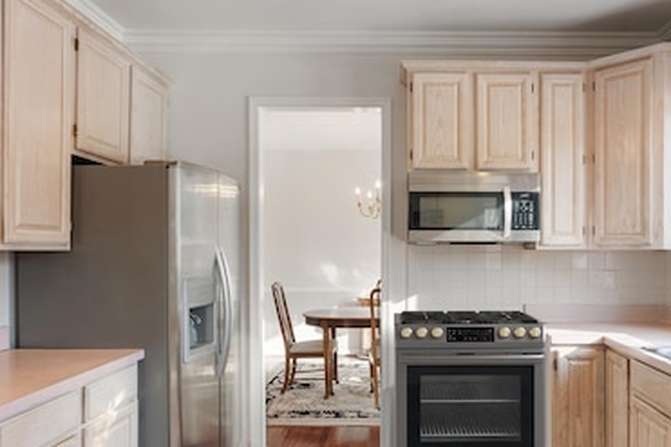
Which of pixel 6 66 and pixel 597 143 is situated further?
pixel 597 143

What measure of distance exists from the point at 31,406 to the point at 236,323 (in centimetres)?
155

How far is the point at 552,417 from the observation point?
8.72 ft

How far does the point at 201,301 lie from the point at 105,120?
1.01 metres

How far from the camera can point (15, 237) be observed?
2213 millimetres

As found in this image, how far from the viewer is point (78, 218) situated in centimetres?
259

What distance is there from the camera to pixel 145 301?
253 cm

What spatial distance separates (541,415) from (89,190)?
2.48 meters

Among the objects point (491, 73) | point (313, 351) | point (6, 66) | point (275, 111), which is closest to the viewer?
point (6, 66)

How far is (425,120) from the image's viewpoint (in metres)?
3.09

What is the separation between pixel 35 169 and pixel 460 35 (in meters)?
2.41

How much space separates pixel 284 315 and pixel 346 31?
2677 mm

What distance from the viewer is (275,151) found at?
23.6 ft

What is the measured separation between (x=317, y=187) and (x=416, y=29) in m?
3.89

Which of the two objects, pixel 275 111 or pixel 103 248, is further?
pixel 275 111

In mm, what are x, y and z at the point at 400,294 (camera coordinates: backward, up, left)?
(-3362, -455, -428)

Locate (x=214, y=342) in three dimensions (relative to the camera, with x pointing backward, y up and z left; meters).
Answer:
(-2.87, -0.63, 0.62)

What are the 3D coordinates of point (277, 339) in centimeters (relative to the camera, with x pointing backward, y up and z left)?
(-672, -145, 68)

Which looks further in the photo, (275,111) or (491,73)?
(275,111)

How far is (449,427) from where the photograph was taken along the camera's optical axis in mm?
2772

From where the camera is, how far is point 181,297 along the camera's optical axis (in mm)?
2562

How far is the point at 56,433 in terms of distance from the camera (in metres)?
1.95

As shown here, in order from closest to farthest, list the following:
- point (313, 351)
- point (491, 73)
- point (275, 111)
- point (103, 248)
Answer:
point (103, 248) → point (491, 73) → point (275, 111) → point (313, 351)
